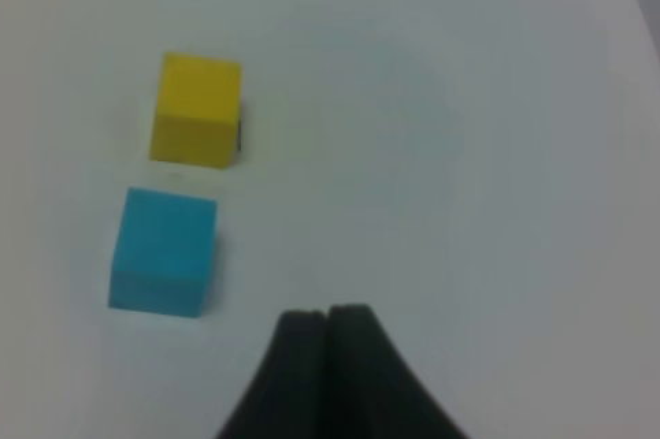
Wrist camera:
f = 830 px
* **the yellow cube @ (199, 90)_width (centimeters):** 3.9
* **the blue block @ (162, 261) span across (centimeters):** 4.1
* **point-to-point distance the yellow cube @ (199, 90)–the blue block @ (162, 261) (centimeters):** 9.4
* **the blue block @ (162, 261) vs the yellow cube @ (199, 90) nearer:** blue block
